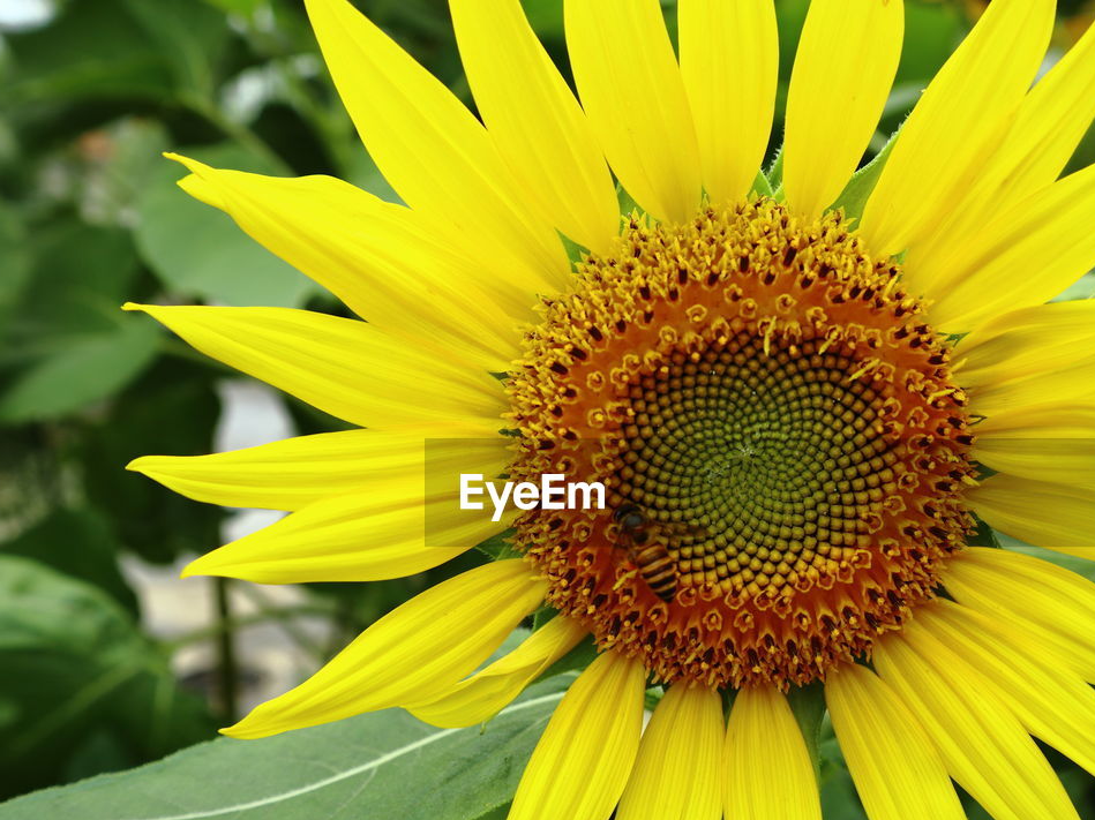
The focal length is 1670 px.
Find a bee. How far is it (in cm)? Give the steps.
Position in the image: (646, 550)
Opposite edges: (621, 504), (672, 599)
Span in pixels = √((672 - 621)² + (599 - 504)²) = 108 px
Actual span ≈ 1.4 cm
Depth = focal length · actual span / span in pixels = 1670 · 1.4 / 108 = 21.6 cm
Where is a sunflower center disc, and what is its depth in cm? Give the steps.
Position in the image: (741, 448)
Opposite edges: (702, 217), (785, 683)
Span in pixels = √((785 - 702)² + (683 - 217)²) = 473 px
Actual span ≈ 6.3 cm
Depth = focal length · actual span / span in pixels = 1670 · 6.3 / 473 = 22.2 cm
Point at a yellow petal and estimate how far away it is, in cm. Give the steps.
Position in the image: (336, 363)
Opposite edges: (124, 308), (504, 411)
Span in pixels = √((504 - 124)² + (411 - 308)²) = 394 px
Actual span ≈ 4.9 cm
Depth = focal length · actual span / span in pixels = 1670 · 4.9 / 394 = 20.8 cm
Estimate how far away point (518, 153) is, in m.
0.211
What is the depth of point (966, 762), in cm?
20.8
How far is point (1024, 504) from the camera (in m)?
0.216
